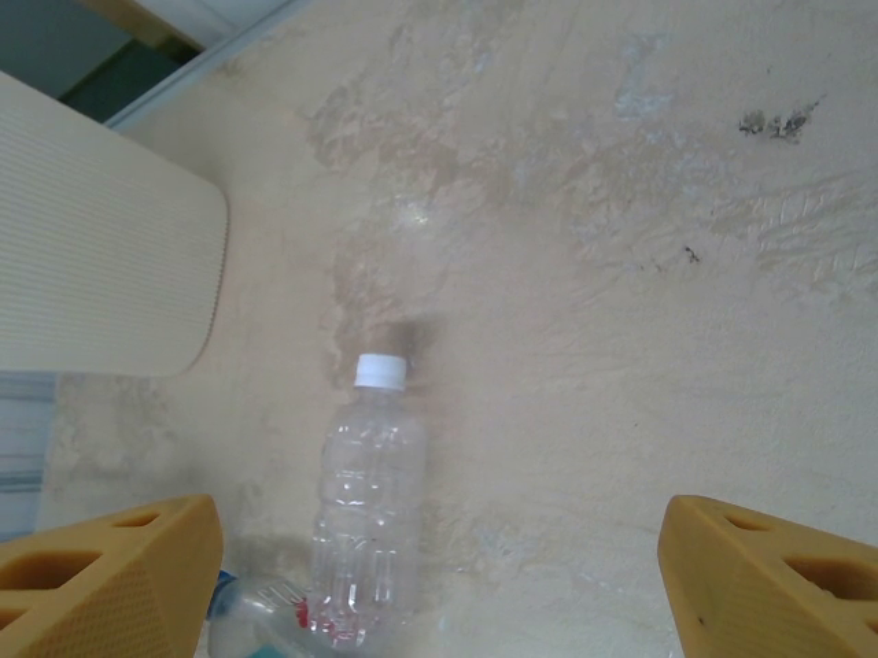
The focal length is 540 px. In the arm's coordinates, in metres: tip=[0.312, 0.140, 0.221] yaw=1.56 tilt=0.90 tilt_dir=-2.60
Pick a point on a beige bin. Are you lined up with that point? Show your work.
Beige bin: at (114, 233)
Spot straight below the gripper: (680, 487)
Gap right in the picture ~ -0.376 m
Gap up in the picture ~ 0.190 m
Picture right, in the arm's axes = (cos(yaw), sin(yaw)) = (cos(1.56), sin(1.56)) = (0.011, 1.000)
Picture up, in the arm's axes = (-sin(yaw), cos(yaw)) = (-1.000, 0.011)
Move = gap right * picture right + gap up * picture up = -0.376 * (0.011, 1.000) + 0.190 * (-1.000, 0.011) = (-0.194, -0.374) m
Target = tip + move = (0.312, 0.140) + (-0.194, -0.374) = (0.118, -0.234) m
Length of the move = sqrt((-0.194)**2 + (-0.374)**2) = 0.421 m
Lined up (within 0.02 m)? 0.421 >= 0.02, so no
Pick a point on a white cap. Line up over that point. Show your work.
White cap: at (379, 370)
Spot straight below the gripper: (680, 487)
Gap right in the picture ~ -0.154 m
Gap up in the picture ~ 0.067 m
Picture right, in the arm's axes = (cos(yaw), sin(yaw)) = (cos(1.56), sin(1.56)) = (0.011, 1.000)
Picture up, in the arm's axes = (-sin(yaw), cos(yaw)) = (-1.000, 0.011)
Move = gap right * picture right + gap up * picture up = -0.154 * (0.011, 1.000) + 0.067 * (-1.000, 0.011) = (-0.069, -0.153) m
Target = tip + move = (0.312, 0.140) + (-0.069, -0.153) = (0.243, -0.013) m
Length of the move = sqrt((-0.069)**2 + (-0.153)**2) = 0.168 m
Lined up already (within 0.02 m)? 0.168 >= 0.02, so no
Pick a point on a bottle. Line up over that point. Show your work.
Bottle: at (366, 527)
Spot straight below the gripper: (680, 487)
Gap right in the picture ~ -0.161 m
Gap up in the picture ~ -0.023 m
Picture right, in the arm's axes = (cos(yaw), sin(yaw)) = (cos(1.56), sin(1.56)) = (0.011, 1.000)
Picture up, in the arm's axes = (-sin(yaw), cos(yaw)) = (-1.000, 0.011)
Move = gap right * picture right + gap up * picture up = -0.161 * (0.011, 1.000) + (-0.023) * (-1.000, 0.011) = (0.021, -0.161) m
Target = tip + move = (0.312, 0.140) + (0.021, -0.161) = (0.333, -0.021) m
Length of the move = sqrt(0.021**2 + (-0.161)**2) = 0.162 m
Lined up already (within 0.02 m)? 0.162 >= 0.02, so no
